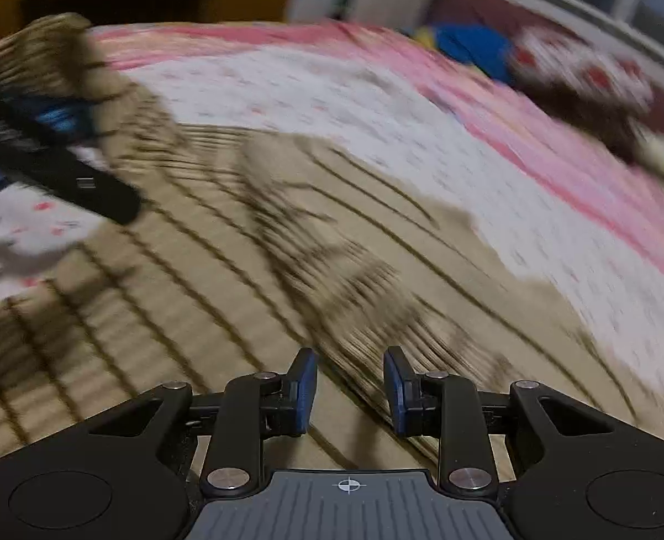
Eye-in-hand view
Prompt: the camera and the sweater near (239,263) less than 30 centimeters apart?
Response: Yep

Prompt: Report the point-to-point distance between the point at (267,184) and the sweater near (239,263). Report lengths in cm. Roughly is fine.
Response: 6

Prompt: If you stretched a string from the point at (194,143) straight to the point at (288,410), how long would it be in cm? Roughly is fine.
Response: 26

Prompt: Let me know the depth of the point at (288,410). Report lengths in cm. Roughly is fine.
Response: 9

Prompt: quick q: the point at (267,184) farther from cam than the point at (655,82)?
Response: Nope

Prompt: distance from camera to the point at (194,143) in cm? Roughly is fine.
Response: 29

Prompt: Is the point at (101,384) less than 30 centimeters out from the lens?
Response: Yep

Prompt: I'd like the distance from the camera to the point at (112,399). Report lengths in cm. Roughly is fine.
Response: 15

